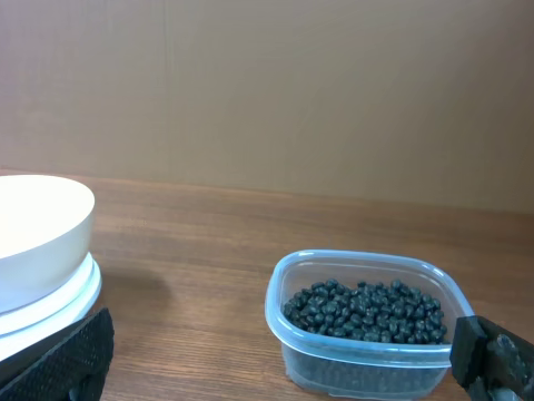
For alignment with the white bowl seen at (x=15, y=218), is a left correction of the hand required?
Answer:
yep
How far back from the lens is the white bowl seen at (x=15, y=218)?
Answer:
37.6 cm
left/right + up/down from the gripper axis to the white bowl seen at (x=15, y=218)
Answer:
29.0 cm left, 10.3 cm down
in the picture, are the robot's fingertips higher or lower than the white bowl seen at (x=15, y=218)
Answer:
lower
